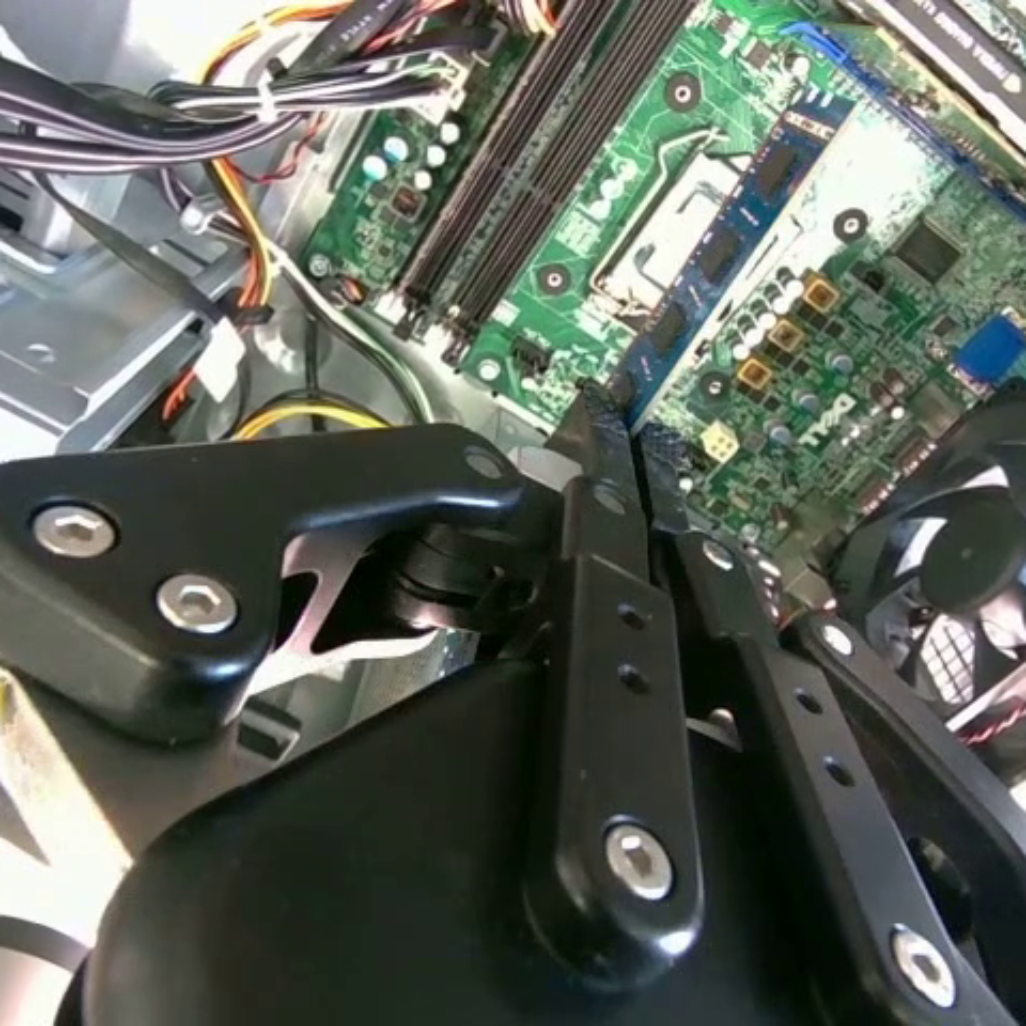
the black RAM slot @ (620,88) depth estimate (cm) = 27.1
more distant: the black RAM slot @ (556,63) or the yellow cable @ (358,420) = yellow cable
